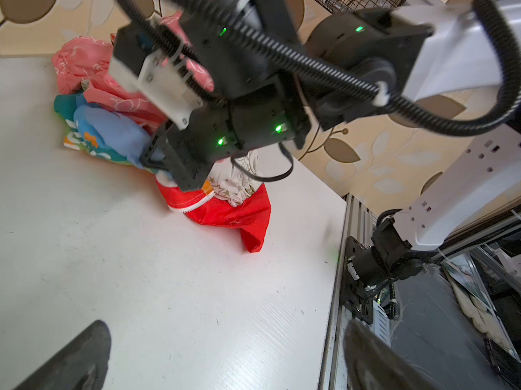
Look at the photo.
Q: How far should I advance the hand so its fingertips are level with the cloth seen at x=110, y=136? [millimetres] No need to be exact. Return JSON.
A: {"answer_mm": 268}
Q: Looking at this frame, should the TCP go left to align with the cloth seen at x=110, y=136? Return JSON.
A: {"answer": true}
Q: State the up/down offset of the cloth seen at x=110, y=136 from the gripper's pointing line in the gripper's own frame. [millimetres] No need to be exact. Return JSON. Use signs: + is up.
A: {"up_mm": 17}
